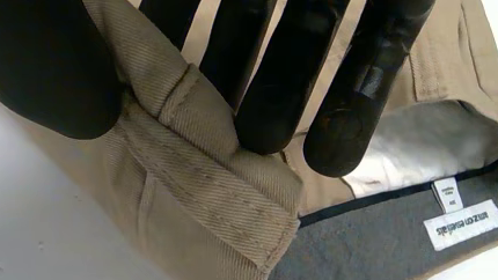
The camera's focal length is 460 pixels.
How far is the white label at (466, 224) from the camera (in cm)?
24.5
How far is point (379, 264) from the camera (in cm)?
21.5
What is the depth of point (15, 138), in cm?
17.8
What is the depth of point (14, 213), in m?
0.167
